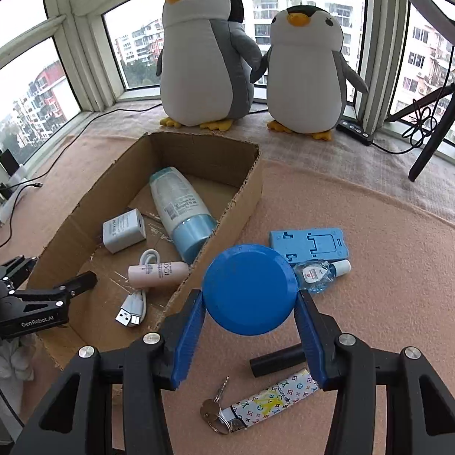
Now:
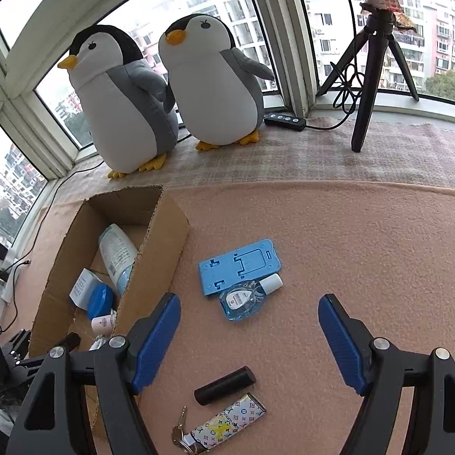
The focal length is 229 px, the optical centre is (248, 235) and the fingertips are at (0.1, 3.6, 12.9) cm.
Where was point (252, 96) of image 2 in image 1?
[341, 100]
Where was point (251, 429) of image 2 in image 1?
[296, 407]
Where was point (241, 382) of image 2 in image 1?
[303, 355]
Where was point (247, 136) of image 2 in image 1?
[322, 133]
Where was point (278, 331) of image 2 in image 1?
[339, 313]
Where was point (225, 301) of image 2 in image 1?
[300, 273]
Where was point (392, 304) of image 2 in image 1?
[426, 311]
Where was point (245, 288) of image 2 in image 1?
[321, 266]
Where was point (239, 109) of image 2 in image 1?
[327, 106]
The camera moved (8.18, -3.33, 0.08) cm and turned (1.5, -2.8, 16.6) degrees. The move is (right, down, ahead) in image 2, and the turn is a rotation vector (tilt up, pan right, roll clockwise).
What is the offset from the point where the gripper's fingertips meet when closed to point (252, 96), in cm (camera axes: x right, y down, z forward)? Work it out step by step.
In image 1: (341, 100)
Lens distortion: too large to triangulate
Depth ≈ 27.0 cm
Right of the camera ≈ 0.5 cm
Down from the camera ≈ -18.9 cm
From the fingertips = (right, down, depth) − fingertips = (0.5, -18.9, 27.0) − (0.1, 3.6, 12.9) = (0.4, -22.5, 14.1) cm
Would the fingertips close on that exact spot? no
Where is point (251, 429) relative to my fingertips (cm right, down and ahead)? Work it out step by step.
In image 1: (296, 407)
Lens distortion: too large to triangulate
Depth ≈ 13.6 cm
Right of the camera ≈ 0.2 cm
Down from the camera ≈ 15.8 cm
From the fingertips = (right, down, depth) − fingertips = (0.2, 15.8, 13.6) − (0.1, 3.6, 12.9) = (0.1, 12.2, 0.7) cm
Would the fingertips close on that exact spot? no
